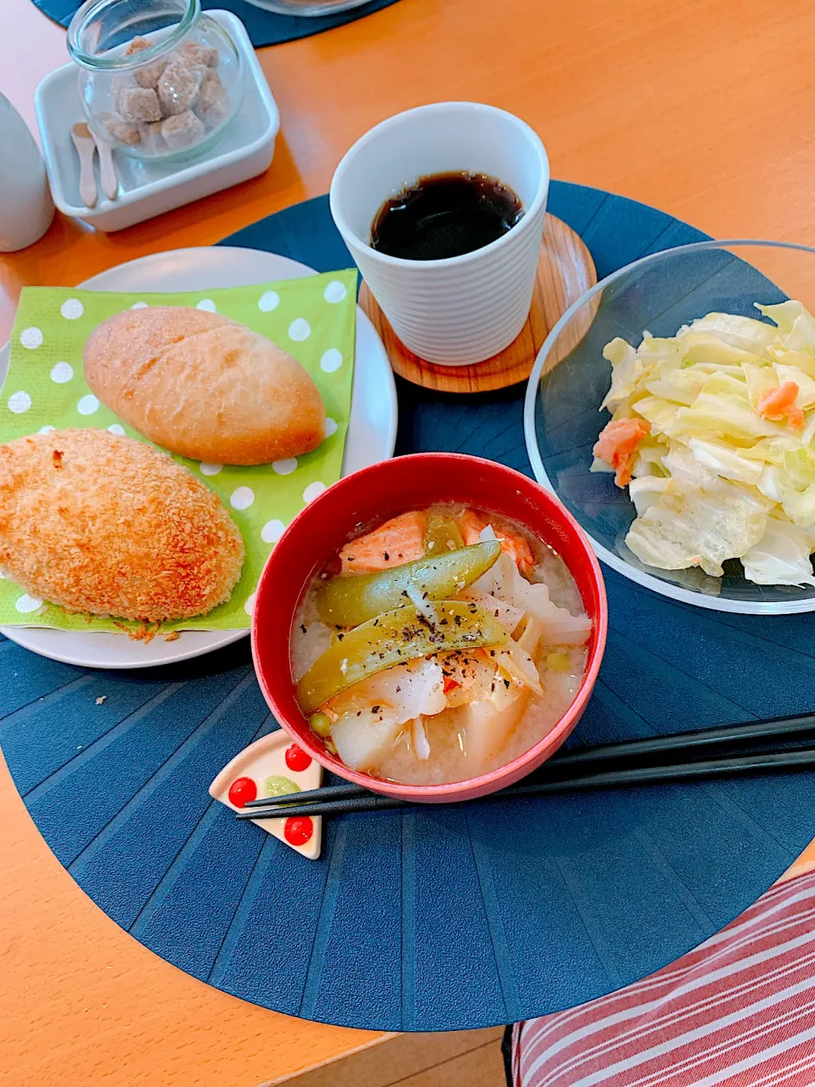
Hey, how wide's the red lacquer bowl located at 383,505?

11.1 centimeters

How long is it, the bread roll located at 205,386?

9.7 centimeters

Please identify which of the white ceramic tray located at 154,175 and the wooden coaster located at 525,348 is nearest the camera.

The wooden coaster

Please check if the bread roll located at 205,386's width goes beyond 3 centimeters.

Yes

